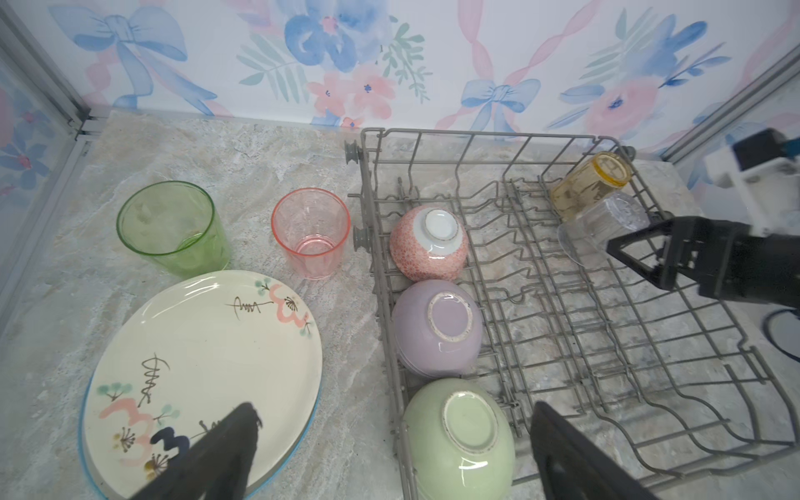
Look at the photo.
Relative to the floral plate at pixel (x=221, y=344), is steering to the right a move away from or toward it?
away from
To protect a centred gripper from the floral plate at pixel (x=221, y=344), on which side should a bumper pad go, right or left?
left
